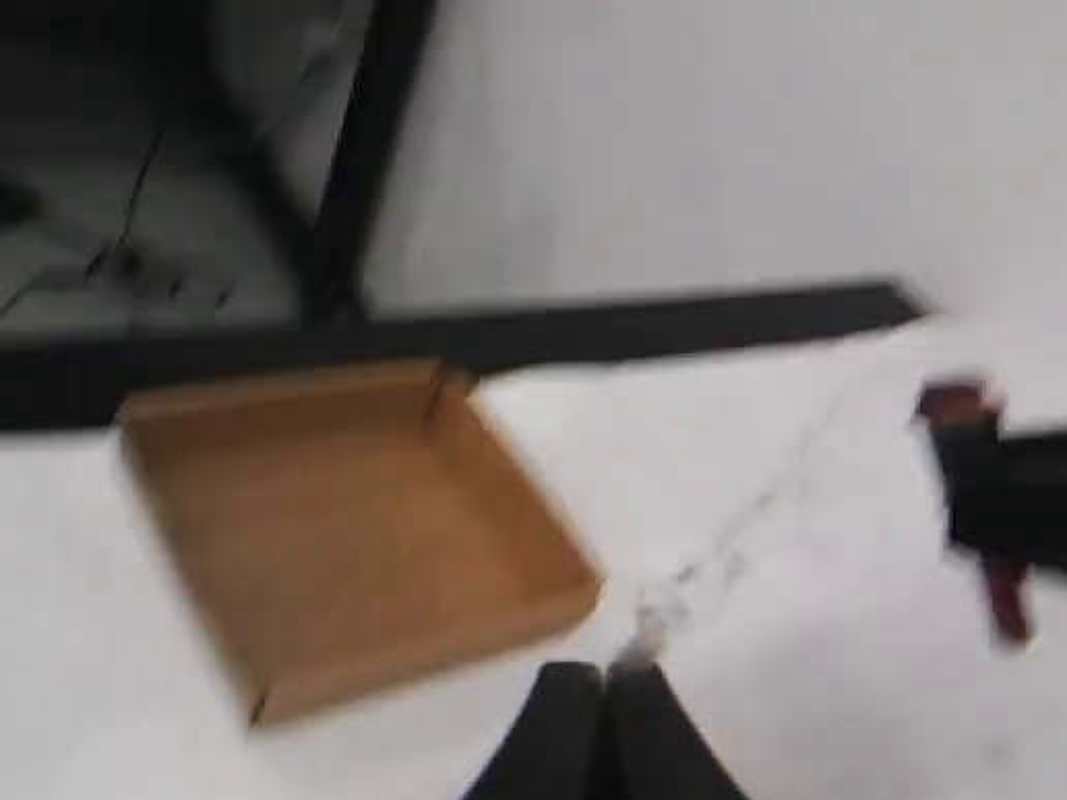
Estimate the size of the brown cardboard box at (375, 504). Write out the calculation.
Physical size ≈ 15.7 cm
Opposite edges: (179, 568), (512, 461)
Size in pixels = √((512 - 179)² + (568 - 461)²) = 350 px
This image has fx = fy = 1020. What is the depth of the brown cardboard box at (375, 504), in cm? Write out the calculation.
Depth = focal length · physical size / size in pixels = 1020 · 15.7 / 350 = 45.8 cm
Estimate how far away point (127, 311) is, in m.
1.389
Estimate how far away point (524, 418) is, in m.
0.511
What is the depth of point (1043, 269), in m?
0.760
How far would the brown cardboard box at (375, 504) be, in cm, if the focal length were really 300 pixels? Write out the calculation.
Depth = focal length · physical size / size in pixels = 300 · 15.7 / 350 = 13.5 cm
